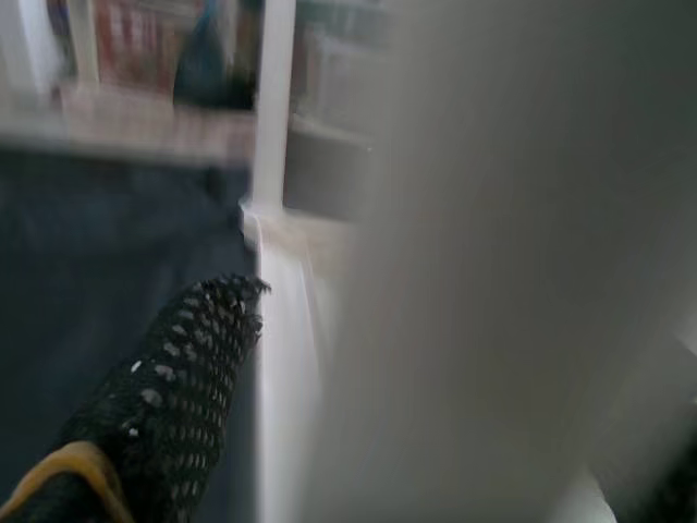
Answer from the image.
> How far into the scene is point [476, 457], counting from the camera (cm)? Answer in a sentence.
The distance between the lens and point [476, 457] is 6.4 cm.
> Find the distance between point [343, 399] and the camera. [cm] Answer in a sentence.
The scene depth at point [343, 399] is 6.8 cm.
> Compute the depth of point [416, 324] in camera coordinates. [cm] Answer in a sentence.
The scene depth at point [416, 324] is 6.2 cm.
